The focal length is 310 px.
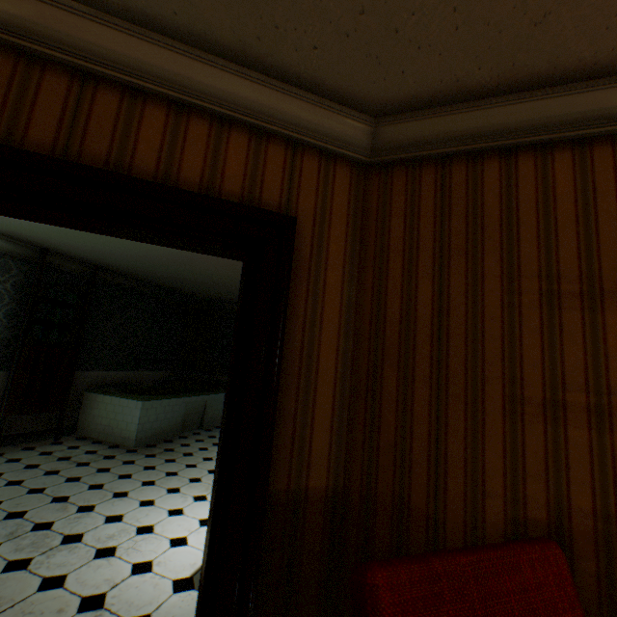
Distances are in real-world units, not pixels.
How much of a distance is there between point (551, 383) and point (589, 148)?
1174 mm

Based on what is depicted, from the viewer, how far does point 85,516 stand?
10.3ft

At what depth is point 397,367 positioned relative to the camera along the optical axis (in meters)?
1.63

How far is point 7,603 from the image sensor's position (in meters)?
2.03

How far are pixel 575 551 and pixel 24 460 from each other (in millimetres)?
6122

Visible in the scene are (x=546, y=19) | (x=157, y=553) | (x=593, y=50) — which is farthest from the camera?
(x=157, y=553)

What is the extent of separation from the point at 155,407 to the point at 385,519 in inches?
215

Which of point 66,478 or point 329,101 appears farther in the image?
point 66,478

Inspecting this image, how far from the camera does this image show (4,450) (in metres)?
4.68

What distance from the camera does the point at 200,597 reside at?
1333 mm

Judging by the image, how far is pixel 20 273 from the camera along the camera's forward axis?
197 inches

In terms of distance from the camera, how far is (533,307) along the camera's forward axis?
1478 millimetres

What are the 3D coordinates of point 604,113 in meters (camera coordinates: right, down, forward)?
(1.43, -0.94, 1.49)

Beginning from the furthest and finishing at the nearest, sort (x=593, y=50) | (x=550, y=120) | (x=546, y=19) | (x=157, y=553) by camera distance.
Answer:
(x=157, y=553), (x=550, y=120), (x=593, y=50), (x=546, y=19)

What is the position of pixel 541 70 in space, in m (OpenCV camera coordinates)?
(1.11, -1.13, 1.47)

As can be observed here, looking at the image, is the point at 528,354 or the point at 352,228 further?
the point at 352,228

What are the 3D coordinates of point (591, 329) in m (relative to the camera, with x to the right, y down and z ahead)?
(1.27, 0.09, 1.39)

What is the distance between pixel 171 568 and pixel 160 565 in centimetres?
10

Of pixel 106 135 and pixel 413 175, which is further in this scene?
pixel 413 175

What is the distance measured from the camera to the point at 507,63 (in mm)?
1446

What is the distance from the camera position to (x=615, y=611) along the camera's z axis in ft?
3.91

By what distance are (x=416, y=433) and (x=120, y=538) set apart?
3001 mm

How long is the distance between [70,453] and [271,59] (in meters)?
5.96
